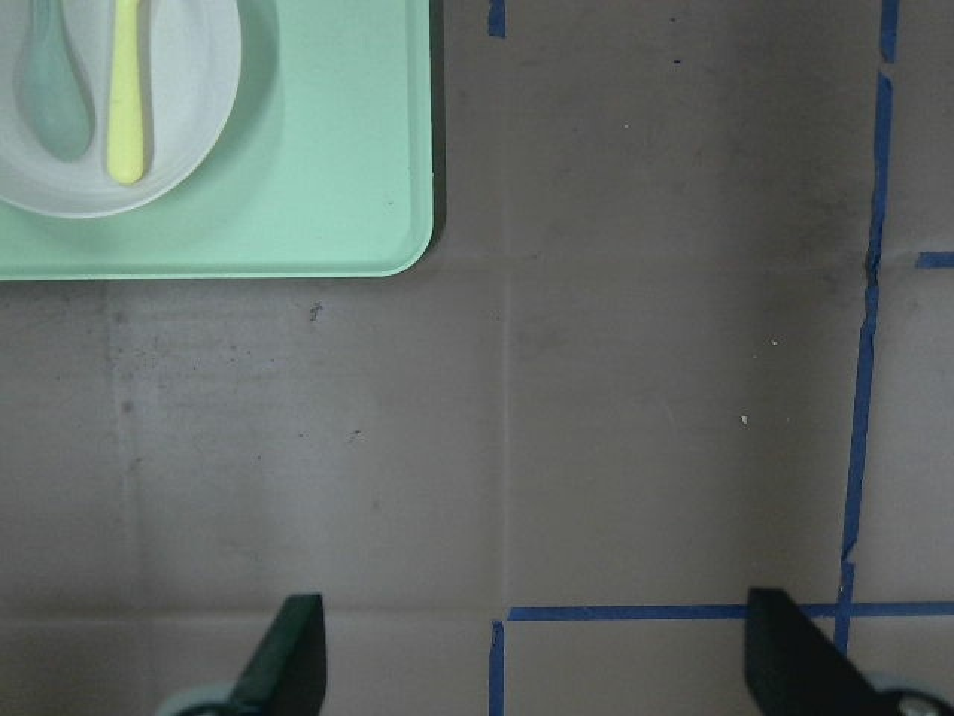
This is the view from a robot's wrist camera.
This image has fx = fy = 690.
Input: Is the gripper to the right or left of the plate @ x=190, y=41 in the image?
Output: Right
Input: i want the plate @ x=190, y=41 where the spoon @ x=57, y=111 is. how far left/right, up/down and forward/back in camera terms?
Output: Left by 8.1 centimeters, down by 4.0 centimeters, forward by 0.4 centimeters
